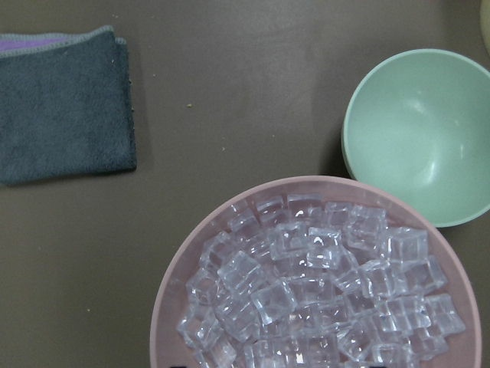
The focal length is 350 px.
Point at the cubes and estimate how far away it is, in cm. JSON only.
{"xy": [306, 291], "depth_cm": 25.6}
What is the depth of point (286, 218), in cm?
25.2
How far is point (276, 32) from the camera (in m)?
0.33
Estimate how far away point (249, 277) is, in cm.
25.5
